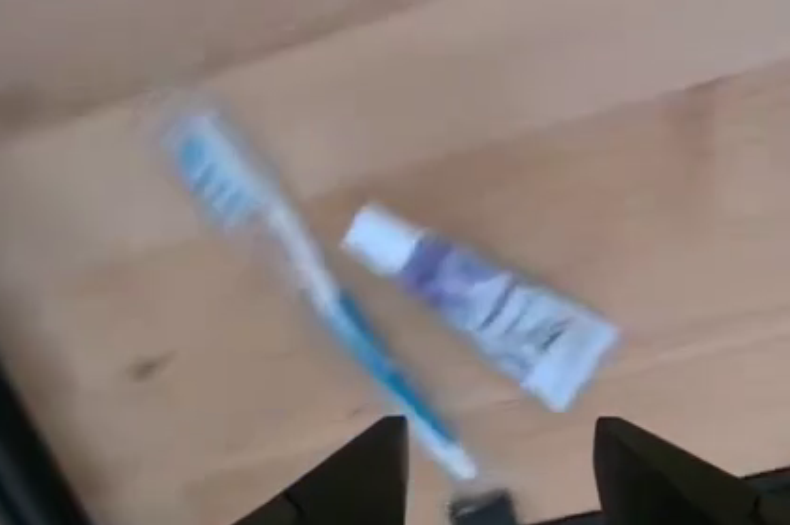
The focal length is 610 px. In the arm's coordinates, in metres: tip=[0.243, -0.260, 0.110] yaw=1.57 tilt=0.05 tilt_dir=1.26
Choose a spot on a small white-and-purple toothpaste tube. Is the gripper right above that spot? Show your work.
Small white-and-purple toothpaste tube: at (483, 308)
Going straight down, the gripper lands at: (463, 281)
Gap right in the image ≈ 0.007 m
Gap up in the image ≈ -0.010 m
Image right, in the arm's axes = (cos(yaw), sin(yaw)) = (cos(1.57), sin(1.57)) = (0.001, 1.000)
Image up, in the arm's axes = (-sin(yaw), cos(yaw)) = (-1.000, 0.001)
Move = gap right × image right + gap up × image up = 0.007 × (0.001, 1.000) + (-0.010) × (-1.000, 0.001) = (0.010, 0.007) m
New position = tip + move = (0.243, -0.260) + (0.010, 0.007) = (0.253, -0.253) m
Distance to move = √(0.010² + 0.007²) = 0.012 m
Lined up (within 0.02 m)? 0.012 < 0.02, so yes
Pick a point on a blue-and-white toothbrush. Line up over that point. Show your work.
Blue-and-white toothbrush: at (314, 282)
Going straight down, the gripper lands at: (463, 281)
Gap right in the image ≈ -0.055 m
Gap up in the image ≈ -0.002 m
Image right, in the arm's axes = (cos(yaw), sin(yaw)) = (cos(1.57), sin(1.57)) = (0.001, 1.000)
Image up, in the arm's axes = (-sin(yaw), cos(yaw)) = (-1.000, 0.001)
Move = gap right × image right + gap up × image up = -0.055 × (0.001, 1.000) + (-0.002) × (-1.000, 0.001) = (0.002, -0.055) m
New position = tip + move = (0.243, -0.260) + (0.002, -0.055) = (0.245, -0.315) m
Distance to move = √(0.002² + (-0.055)²) = 0.055 m
Lined up already (within 0.02 m)? 0.055 ≥ 0.02, so no
